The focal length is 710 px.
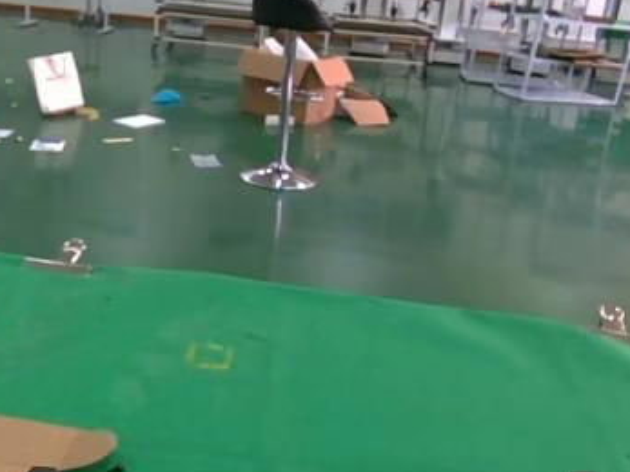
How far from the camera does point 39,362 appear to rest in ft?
1.93

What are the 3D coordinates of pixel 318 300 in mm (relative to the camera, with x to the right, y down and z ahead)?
(3, 66, 747)

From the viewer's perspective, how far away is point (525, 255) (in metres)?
2.64

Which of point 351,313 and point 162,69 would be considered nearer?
point 351,313

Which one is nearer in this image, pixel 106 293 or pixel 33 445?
pixel 33 445

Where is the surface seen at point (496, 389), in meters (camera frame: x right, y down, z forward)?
(0.155, 0.131, 0.632)

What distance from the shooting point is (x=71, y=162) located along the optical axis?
2983 mm

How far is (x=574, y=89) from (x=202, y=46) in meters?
2.65

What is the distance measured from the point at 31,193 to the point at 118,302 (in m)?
2.14

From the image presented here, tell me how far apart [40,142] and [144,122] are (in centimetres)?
59.4

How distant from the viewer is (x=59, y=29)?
16.848 ft

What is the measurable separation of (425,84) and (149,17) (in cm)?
205.1

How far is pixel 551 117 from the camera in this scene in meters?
4.30

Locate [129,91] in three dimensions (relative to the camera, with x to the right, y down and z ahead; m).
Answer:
(-1.051, -0.819, 3.938)

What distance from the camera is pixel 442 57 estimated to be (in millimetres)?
5122

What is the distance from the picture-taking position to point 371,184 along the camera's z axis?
3153 mm

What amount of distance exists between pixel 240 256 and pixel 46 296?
5.566ft

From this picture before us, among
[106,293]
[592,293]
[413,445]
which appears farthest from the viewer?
[592,293]

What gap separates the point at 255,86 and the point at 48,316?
11.543ft

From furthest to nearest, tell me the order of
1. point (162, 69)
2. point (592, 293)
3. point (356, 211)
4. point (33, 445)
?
point (162, 69)
point (356, 211)
point (592, 293)
point (33, 445)

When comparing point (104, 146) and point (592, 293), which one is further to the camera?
point (104, 146)

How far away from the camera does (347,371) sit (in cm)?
63.1

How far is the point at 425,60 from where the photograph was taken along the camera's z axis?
4975 mm
